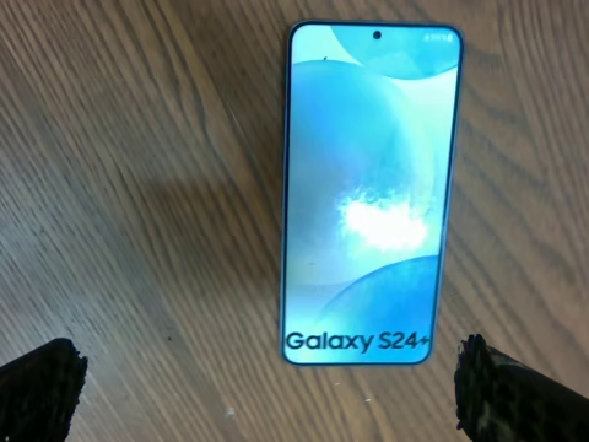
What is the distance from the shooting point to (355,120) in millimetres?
175

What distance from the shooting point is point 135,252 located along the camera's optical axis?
0.186 metres

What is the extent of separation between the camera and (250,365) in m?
0.203

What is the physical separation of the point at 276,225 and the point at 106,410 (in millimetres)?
131

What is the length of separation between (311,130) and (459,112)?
0.236 ft

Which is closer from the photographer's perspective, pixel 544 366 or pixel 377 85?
pixel 377 85

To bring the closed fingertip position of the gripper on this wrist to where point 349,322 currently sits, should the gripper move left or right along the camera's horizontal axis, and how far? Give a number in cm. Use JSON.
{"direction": "right", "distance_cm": 3.2}

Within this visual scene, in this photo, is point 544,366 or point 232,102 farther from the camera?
point 544,366

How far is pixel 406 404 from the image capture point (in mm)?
216

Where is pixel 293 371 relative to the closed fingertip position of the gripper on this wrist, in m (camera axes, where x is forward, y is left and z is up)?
(0.111, -0.005, -0.044)

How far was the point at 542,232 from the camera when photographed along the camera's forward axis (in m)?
0.205

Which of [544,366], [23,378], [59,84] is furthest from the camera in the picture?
[544,366]

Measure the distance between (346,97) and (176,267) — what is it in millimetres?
110

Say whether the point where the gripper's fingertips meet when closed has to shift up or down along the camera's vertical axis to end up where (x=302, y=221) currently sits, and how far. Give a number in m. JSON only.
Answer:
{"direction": "up", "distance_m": 0.034}

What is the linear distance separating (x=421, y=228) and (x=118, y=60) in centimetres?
15.5

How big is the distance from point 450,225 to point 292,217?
7.9cm

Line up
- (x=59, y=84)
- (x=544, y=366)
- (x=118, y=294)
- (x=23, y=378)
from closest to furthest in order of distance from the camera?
(x=23, y=378)
(x=59, y=84)
(x=118, y=294)
(x=544, y=366)

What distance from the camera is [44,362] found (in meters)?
0.081

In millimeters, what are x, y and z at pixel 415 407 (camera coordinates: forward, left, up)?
(217, -65, -100)

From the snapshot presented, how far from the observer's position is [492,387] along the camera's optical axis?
0.086 m

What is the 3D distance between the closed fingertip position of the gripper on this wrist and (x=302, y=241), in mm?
92

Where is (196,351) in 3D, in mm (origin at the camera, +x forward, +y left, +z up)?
(198, 49, -66)

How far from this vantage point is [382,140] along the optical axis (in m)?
0.177

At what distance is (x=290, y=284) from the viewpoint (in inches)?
7.37

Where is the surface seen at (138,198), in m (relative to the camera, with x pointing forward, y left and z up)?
(0.181, 0.072, 0.011)

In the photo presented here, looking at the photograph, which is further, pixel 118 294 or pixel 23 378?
pixel 118 294

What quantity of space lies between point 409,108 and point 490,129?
4.6 centimetres
